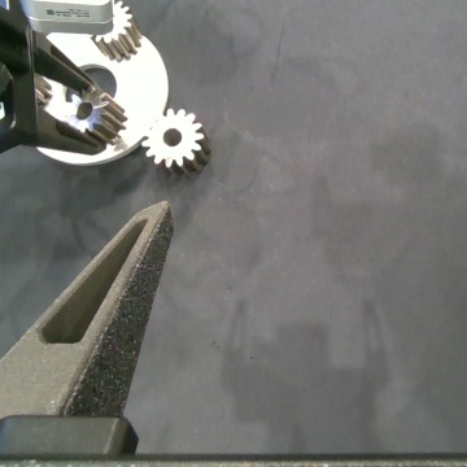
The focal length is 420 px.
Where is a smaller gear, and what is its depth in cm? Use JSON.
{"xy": [177, 143], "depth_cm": 36.5}
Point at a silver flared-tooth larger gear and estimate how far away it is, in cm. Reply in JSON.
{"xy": [96, 117], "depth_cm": 33.6}
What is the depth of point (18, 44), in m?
0.255
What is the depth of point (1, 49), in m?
0.247
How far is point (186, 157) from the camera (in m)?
0.347
